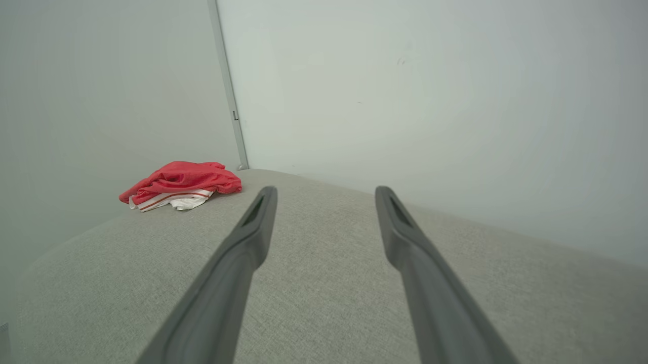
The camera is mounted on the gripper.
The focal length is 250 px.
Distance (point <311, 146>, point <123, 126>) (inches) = 21.5
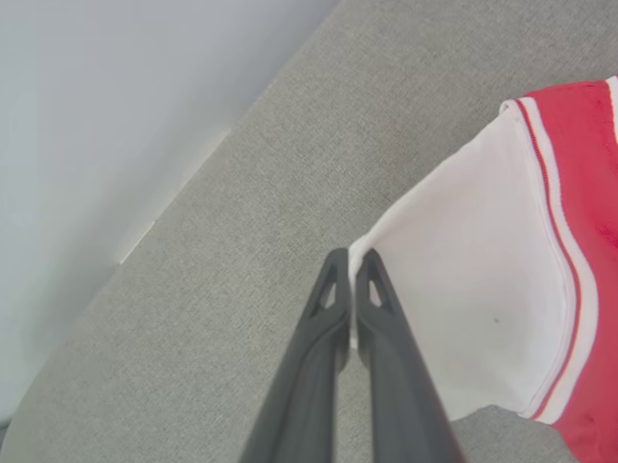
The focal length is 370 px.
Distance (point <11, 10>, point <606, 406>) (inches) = 18.4
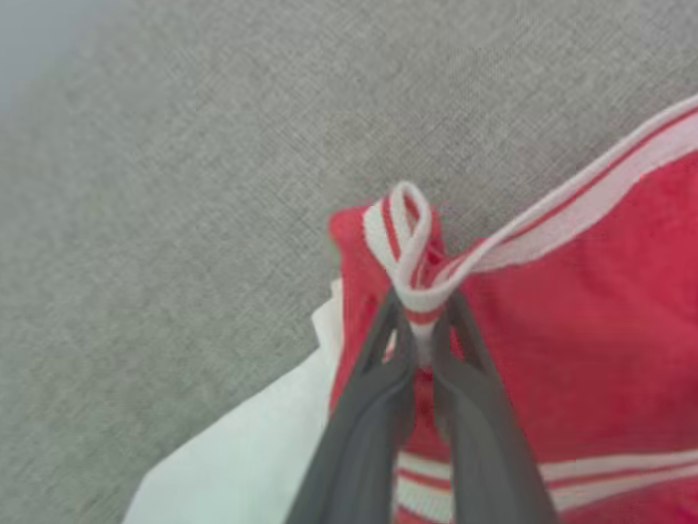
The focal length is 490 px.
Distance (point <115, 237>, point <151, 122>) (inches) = 1.6
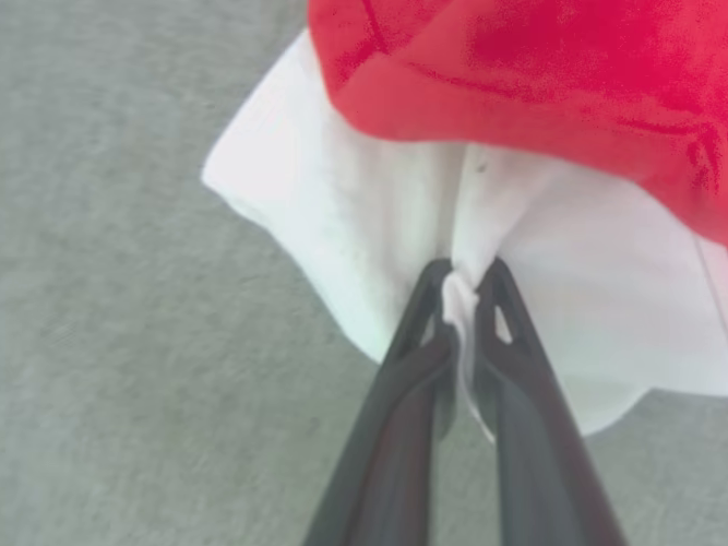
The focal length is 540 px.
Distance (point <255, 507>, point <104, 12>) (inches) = 4.9
